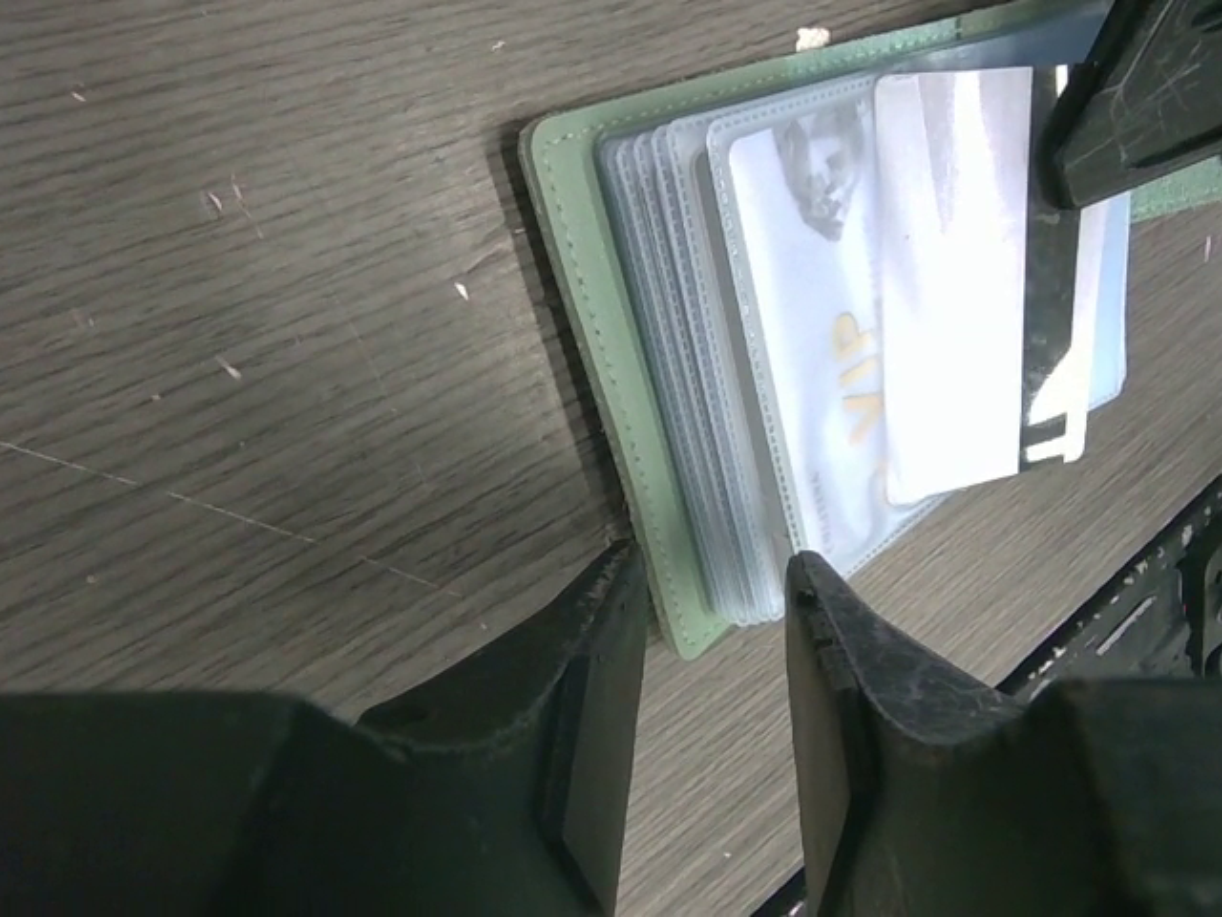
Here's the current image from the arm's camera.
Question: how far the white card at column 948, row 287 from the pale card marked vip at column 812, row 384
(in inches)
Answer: 1.6in

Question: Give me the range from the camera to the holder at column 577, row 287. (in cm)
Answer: 13.1cm

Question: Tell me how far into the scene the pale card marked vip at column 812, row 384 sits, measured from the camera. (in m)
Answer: 0.152m

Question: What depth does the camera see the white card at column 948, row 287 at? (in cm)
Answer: 16.8cm

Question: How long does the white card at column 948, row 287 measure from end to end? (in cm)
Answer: 8.4cm

